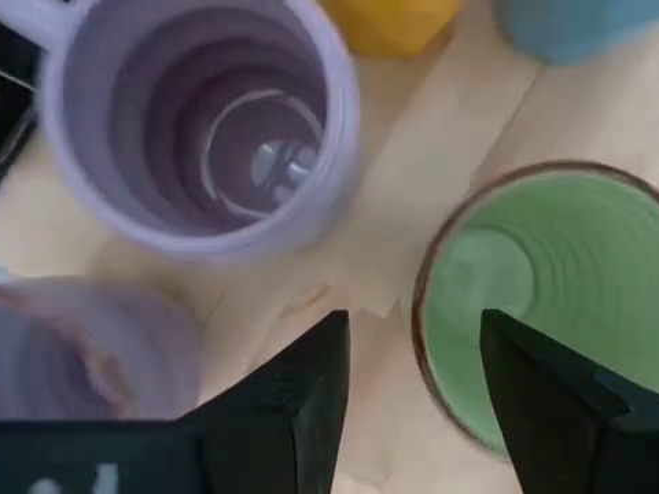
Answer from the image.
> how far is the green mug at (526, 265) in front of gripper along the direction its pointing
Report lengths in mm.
Looks like 102 mm.
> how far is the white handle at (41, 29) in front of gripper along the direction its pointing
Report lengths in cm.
3.8 cm forward.
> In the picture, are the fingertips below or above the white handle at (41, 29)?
The fingertips appear below the white handle at (41, 29) in the picture.
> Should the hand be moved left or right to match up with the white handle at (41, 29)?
Easy: left.
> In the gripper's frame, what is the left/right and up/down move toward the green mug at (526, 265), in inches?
Aligning the claw with the green mug at (526, 265) in the gripper's frame takes 2.4 in to the right and 1.1 in down.
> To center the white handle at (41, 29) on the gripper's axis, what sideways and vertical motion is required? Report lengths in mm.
Move the gripper 103 mm to the left and 70 mm up.
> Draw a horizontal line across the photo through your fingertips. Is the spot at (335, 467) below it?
Yes.
